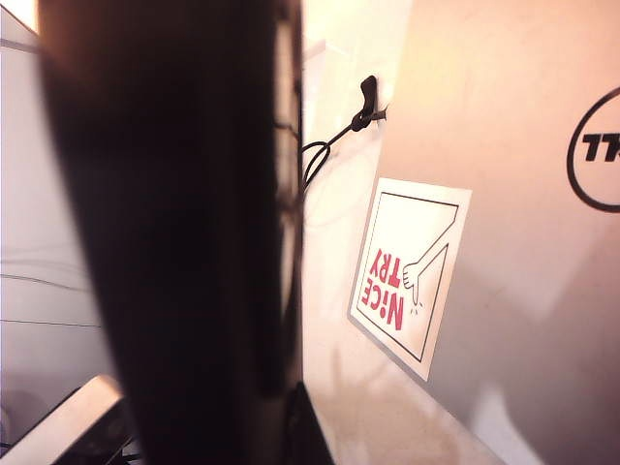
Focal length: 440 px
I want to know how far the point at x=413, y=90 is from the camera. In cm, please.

about 25.6 centimeters

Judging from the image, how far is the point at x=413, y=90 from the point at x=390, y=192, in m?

about 0.060 meters

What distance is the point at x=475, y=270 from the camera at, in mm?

about 186 millimeters

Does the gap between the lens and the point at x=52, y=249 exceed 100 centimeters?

no

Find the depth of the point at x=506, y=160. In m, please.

about 0.179 meters

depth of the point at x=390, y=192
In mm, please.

about 263 millimeters

